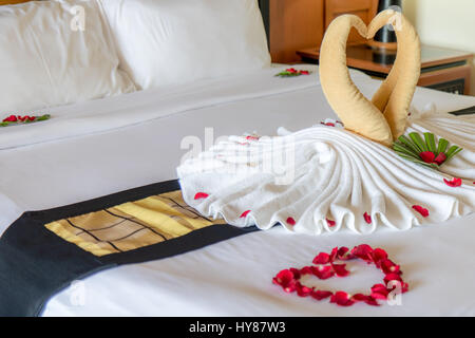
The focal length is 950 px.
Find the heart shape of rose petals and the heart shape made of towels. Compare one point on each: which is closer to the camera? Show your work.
Heart shape of rose petals: at (341, 270), depth ≈ 175.5 cm
Heart shape made of towels: at (392, 90), depth ≈ 227.5 cm
Depths: 175.5 < 227.5
Answer: heart shape of rose petals
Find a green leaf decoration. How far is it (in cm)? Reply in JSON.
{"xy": [425, 149], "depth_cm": 212.1}
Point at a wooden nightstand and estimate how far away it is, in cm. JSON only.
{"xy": [432, 66], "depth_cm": 362.8}
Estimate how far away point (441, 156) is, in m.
2.103
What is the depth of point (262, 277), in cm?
176.6
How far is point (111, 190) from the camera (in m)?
2.188
